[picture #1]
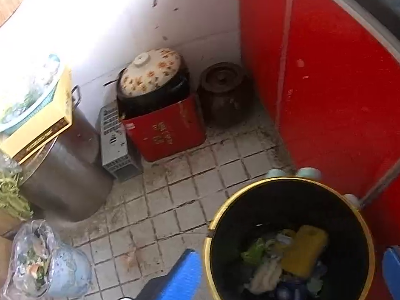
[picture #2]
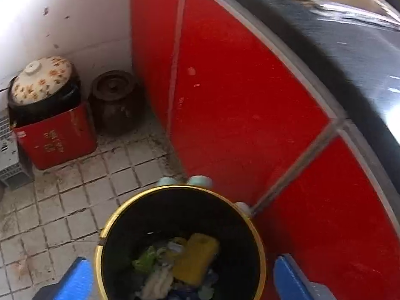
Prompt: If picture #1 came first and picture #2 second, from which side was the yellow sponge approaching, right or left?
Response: Right.

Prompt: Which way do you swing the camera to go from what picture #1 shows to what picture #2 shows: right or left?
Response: Right.

